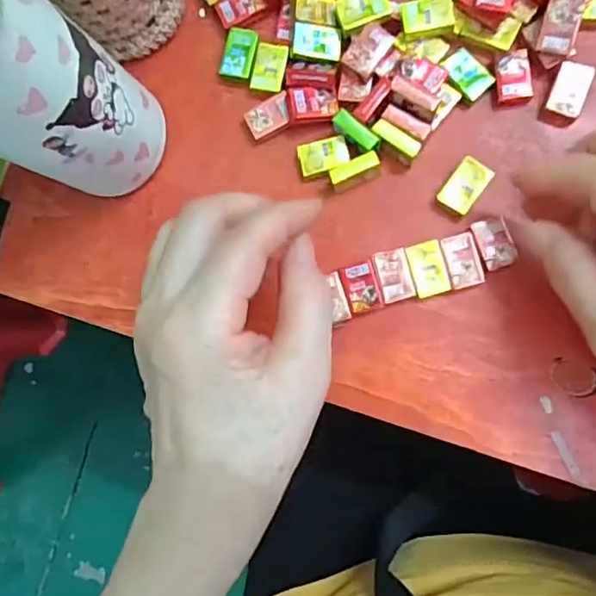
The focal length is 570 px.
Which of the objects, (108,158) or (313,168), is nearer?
(108,158)

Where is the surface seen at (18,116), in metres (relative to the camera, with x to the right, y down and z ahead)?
(-0.101, -0.065, 0.206)

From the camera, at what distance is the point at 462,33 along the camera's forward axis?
0.945 feet

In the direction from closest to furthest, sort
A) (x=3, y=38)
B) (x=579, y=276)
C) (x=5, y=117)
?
1. (x=3, y=38)
2. (x=5, y=117)
3. (x=579, y=276)

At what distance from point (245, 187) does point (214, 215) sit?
80mm

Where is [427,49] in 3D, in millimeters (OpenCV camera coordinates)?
(66, -126, 289)

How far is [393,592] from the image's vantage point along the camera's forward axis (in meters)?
0.311

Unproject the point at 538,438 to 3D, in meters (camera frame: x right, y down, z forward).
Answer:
(0.116, 0.068, 0.275)

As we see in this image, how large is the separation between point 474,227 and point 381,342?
7.3 centimetres

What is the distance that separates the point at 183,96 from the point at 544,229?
0.645 feet

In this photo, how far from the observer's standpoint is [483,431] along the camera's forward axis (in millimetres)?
278

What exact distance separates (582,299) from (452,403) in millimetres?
85

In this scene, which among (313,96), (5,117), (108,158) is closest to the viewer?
(5,117)

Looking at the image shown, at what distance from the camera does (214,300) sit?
199mm

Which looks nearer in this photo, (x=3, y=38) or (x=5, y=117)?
(x=3, y=38)

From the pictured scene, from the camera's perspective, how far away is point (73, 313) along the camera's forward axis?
12.34 inches

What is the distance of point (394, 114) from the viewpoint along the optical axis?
0.281 metres

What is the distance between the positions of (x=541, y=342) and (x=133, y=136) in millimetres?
220

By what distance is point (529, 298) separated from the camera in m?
0.280

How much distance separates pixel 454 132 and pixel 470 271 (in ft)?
0.240

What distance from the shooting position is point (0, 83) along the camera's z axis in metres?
0.187

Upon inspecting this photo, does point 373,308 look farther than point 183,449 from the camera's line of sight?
Yes

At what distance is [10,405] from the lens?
97.6 centimetres
